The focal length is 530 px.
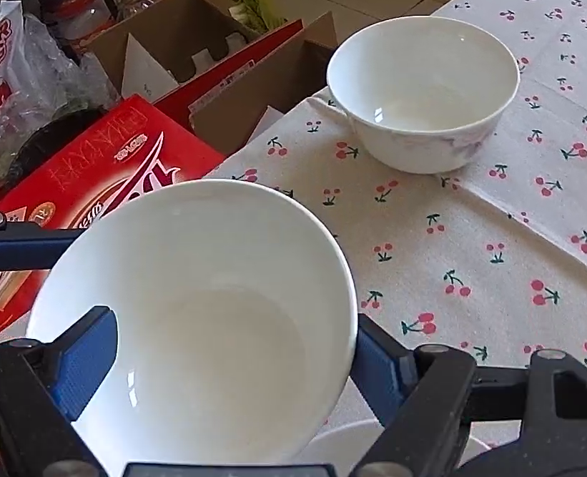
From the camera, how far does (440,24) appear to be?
31.7cm

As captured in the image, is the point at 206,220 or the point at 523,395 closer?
the point at 523,395

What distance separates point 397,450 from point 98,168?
613 mm

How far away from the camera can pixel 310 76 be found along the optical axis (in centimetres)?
84.1

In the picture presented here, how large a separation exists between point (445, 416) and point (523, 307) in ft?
0.682

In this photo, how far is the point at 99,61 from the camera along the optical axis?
990 mm

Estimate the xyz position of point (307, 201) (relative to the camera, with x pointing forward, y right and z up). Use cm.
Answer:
(32.8, 0.8, 2.3)

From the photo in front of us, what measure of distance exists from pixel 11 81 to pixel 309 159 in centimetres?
95.4

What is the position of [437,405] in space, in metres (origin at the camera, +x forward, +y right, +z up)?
(0.077, 0.022, -0.025)

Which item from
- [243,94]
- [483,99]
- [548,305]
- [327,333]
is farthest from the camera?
[243,94]

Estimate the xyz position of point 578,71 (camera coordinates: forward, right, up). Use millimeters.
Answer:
(337, 212, 116)

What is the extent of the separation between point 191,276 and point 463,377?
0.105 m

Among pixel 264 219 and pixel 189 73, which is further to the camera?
pixel 189 73

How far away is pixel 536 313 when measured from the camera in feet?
0.829

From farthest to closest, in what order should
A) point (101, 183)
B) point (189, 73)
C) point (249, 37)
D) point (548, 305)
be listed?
point (189, 73) → point (249, 37) → point (101, 183) → point (548, 305)

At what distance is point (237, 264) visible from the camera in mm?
168

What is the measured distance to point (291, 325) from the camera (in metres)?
0.156

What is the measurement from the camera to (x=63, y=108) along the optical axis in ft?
3.370

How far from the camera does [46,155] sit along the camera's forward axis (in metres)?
0.956

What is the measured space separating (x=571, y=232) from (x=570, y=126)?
3.27 inches

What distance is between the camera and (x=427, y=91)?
0.339m

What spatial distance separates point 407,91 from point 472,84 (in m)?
0.046

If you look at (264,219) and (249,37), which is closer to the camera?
(264,219)
